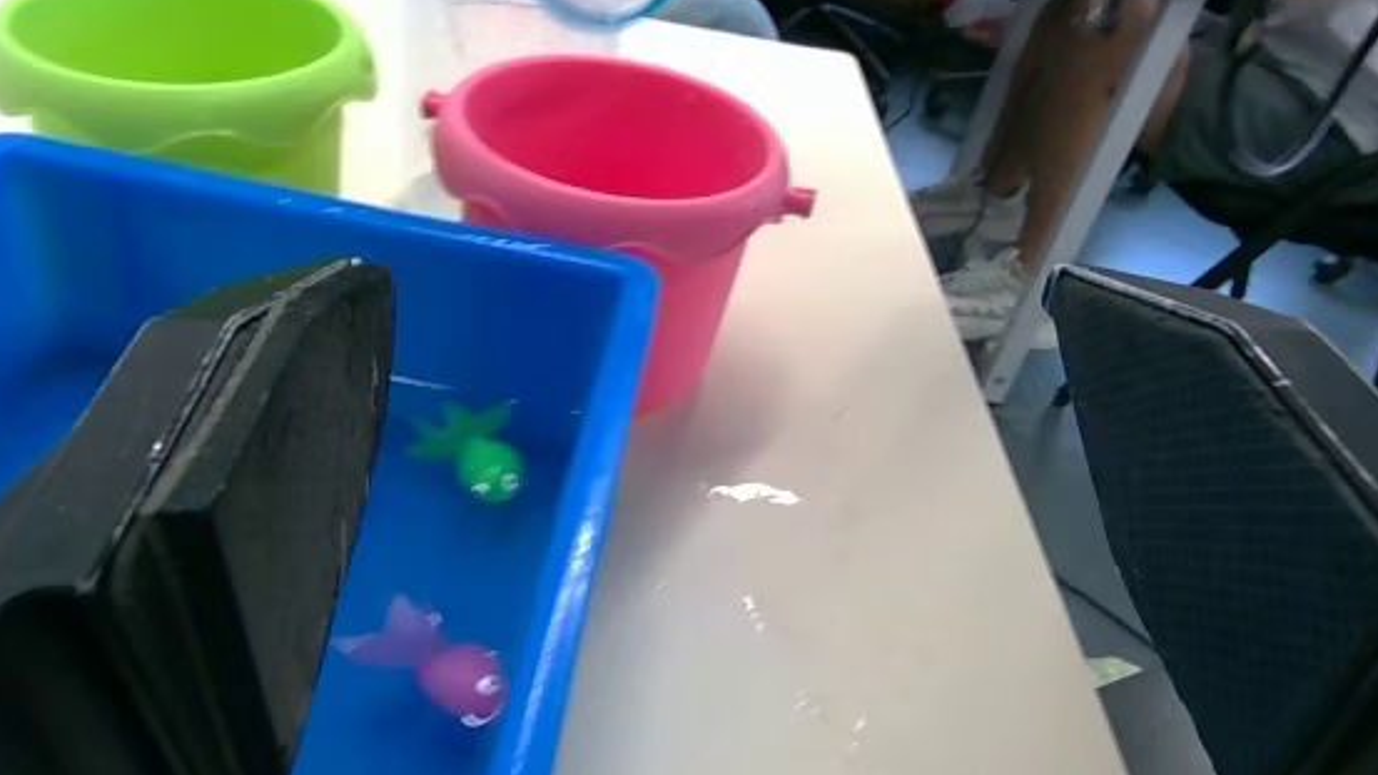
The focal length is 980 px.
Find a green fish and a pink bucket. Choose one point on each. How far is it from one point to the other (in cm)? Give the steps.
Green fish: pixel (467, 439), depth ~ 29.6 cm
Pink bucket: pixel (629, 158), depth ~ 37.0 cm
Difference in the image plane ~ 10.9 cm
Depth difference = 37.0 - 29.6 = 7.4 cm
Distance = sqrt(difference in the image plane**2 + depth difference**2) = sqrt(10.9**2 + 7.4**2) = 13.2 cm
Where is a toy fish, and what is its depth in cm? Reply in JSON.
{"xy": [462, 681], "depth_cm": 22.4}
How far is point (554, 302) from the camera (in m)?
0.281
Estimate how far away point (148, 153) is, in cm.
29.1
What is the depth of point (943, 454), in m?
0.363
